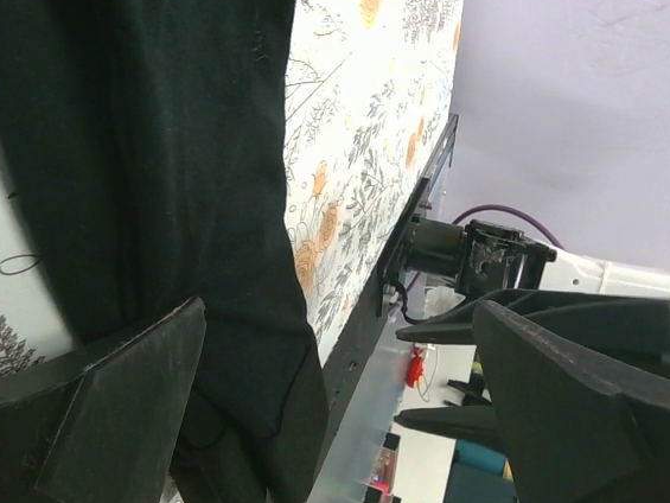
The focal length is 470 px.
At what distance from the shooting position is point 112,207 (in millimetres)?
109

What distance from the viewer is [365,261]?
0.400 m

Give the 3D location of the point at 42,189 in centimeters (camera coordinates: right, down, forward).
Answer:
(-6.3, -1.3, 9.9)

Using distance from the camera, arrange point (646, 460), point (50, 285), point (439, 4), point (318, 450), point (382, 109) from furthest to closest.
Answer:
1. point (439, 4)
2. point (382, 109)
3. point (318, 450)
4. point (50, 285)
5. point (646, 460)

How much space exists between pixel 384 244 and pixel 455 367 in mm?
2466

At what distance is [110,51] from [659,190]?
0.775 metres

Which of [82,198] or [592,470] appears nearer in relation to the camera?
[592,470]

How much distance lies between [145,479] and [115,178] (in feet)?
0.230

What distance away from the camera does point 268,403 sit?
0.542 feet

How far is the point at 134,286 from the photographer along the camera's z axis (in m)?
0.120

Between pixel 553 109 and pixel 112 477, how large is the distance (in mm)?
718

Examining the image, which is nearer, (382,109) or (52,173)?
(52,173)

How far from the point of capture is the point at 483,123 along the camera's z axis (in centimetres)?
71.7

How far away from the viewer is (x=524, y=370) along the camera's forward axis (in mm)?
108

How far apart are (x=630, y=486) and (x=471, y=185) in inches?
29.98

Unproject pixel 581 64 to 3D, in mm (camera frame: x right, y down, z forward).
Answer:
(330, -249, 611)

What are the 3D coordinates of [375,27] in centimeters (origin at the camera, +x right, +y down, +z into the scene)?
(2.5, -14.0, 29.0)

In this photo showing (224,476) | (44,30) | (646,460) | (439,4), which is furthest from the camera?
(439,4)

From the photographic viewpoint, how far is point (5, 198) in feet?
0.315

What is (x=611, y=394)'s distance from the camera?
2.91 inches

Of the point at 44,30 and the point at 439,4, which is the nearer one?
the point at 44,30

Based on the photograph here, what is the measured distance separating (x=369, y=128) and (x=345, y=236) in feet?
0.252

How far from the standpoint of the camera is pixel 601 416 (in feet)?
0.248
